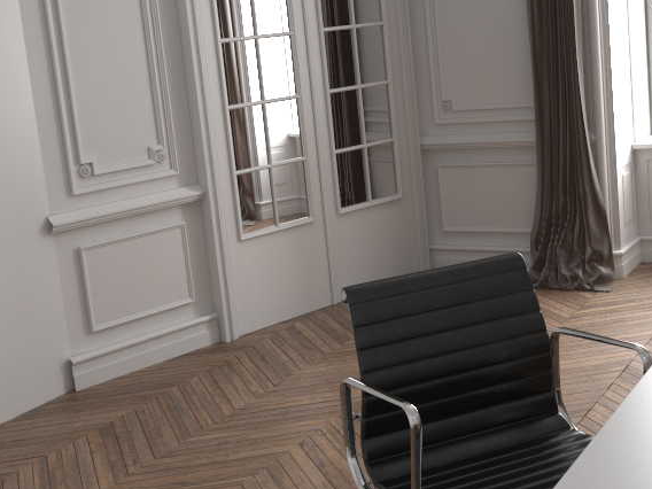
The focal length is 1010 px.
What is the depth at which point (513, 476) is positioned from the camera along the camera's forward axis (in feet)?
7.14

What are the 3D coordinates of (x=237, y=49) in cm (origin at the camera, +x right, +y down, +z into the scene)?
(-45, -98, 507)

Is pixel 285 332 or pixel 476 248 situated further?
pixel 476 248

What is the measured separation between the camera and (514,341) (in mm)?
2417

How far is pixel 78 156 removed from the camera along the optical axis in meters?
4.56

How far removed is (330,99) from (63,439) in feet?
7.86

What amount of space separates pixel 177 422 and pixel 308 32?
2.28 metres

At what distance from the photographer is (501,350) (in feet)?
7.88

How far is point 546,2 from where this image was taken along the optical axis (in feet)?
17.9

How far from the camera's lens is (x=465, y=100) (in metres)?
5.90

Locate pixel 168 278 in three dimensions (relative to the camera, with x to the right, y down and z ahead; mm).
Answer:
(-775, 166, 4953)

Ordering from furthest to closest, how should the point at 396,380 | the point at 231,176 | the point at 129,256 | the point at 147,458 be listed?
1. the point at 231,176
2. the point at 129,256
3. the point at 147,458
4. the point at 396,380

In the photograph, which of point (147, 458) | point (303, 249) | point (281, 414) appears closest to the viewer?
point (147, 458)

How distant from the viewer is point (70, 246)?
4581 mm

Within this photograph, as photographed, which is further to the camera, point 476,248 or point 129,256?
point 476,248

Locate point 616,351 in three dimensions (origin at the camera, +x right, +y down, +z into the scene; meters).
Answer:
(1.26, 0.46, 4.48)

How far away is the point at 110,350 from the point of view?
186 inches

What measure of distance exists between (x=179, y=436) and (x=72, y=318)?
0.96 meters

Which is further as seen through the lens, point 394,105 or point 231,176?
point 394,105

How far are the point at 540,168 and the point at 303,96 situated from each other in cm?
136

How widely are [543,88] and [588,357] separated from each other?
172cm

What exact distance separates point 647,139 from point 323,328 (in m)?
2.22

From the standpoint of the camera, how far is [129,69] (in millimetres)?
4707
